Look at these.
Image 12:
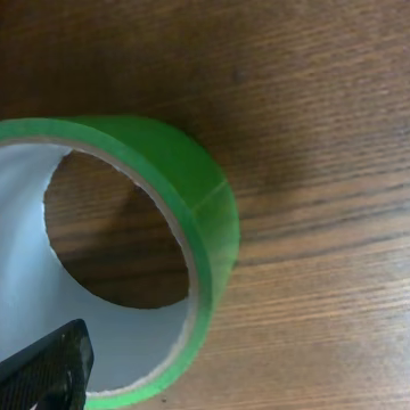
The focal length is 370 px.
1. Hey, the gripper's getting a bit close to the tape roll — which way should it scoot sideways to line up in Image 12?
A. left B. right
A. left
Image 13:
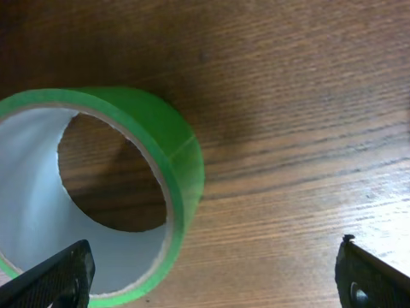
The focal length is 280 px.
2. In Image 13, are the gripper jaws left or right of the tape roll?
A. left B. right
B. right
